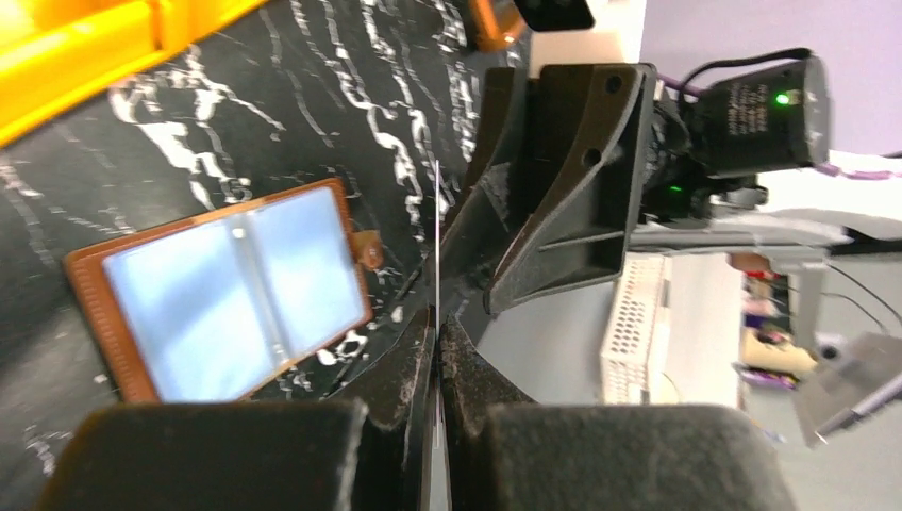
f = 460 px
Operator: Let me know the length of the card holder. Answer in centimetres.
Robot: Approx. 17.8 cm.
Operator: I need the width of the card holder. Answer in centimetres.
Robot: Approx. 10.1 cm.
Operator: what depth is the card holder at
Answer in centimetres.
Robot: Approx. 24.3 cm.
